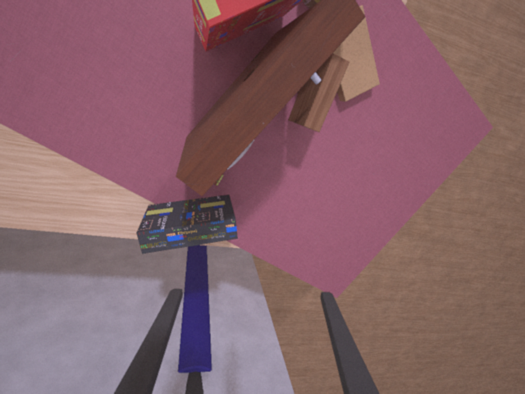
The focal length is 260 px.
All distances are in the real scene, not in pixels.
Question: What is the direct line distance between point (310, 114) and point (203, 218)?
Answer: 187 mm

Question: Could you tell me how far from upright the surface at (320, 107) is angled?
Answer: 90 degrees

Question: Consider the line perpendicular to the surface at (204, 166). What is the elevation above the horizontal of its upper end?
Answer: 90 degrees

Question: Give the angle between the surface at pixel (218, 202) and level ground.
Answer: 90 degrees

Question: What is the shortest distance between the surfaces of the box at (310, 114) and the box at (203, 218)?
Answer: 142 mm

